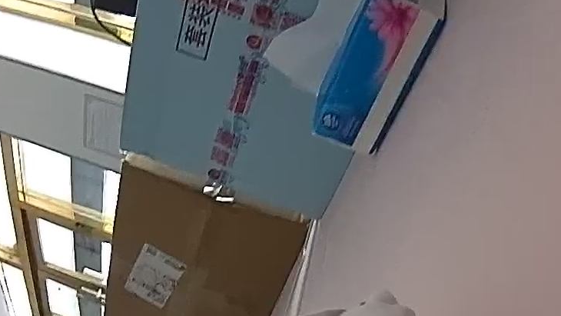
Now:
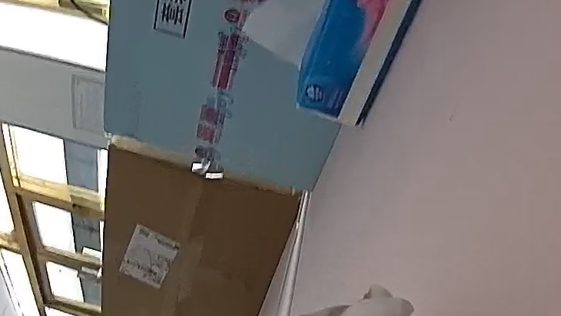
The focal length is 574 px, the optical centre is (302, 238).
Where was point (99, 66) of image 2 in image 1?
[114, 86]
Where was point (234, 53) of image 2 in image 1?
[254, 78]
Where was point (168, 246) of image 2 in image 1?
[174, 266]
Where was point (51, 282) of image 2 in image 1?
[50, 299]
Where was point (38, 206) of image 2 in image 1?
[41, 222]
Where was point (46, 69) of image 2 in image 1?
[60, 86]
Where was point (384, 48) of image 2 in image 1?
[401, 80]
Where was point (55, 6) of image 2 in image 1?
[72, 24]
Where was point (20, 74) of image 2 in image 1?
[33, 89]
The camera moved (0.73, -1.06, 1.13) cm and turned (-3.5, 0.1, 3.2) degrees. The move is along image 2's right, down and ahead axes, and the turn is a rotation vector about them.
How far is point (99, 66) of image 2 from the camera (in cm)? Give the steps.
Match in image 1: (114, 86)
Lens distortion: too large to triangulate
Depth ≈ 223.1 cm
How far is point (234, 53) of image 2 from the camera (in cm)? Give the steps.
Match in image 1: (254, 78)
Lens distortion: too large to triangulate
Depth ≈ 57.2 cm
